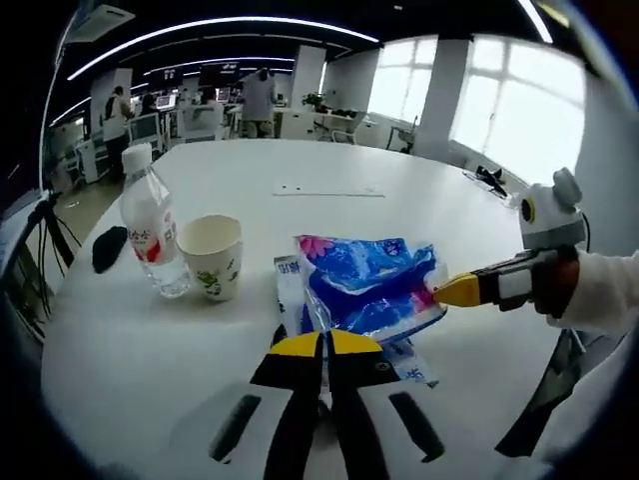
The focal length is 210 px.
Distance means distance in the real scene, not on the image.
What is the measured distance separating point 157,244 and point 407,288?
0.797ft

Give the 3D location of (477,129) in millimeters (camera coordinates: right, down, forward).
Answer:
(1883, -1353, 1842)

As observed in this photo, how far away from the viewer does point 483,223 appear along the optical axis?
548mm

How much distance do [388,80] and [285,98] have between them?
302.0 centimetres

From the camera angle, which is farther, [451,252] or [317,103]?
[317,103]

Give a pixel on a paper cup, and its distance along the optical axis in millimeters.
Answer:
[212, 255], 174 millimeters

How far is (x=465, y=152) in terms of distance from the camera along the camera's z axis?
206.4 cm

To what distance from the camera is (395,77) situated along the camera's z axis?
3021 millimetres

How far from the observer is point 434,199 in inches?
23.71

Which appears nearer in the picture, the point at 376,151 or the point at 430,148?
the point at 376,151

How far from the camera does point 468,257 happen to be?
37.8cm

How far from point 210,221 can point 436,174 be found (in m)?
1.014

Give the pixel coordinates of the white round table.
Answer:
[150,340]

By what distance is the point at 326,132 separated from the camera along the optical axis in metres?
3.212

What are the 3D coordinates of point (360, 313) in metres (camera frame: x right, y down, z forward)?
(0.026, 0.056, 0.150)

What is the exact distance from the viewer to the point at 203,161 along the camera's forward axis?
57.8cm

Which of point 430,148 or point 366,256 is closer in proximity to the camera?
point 366,256

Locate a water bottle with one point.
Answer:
[150,235]

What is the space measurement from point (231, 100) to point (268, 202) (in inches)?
123.06

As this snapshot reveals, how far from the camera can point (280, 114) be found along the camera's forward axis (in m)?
2.667

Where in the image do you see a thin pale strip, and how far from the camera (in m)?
(329, 193), 0.493 m
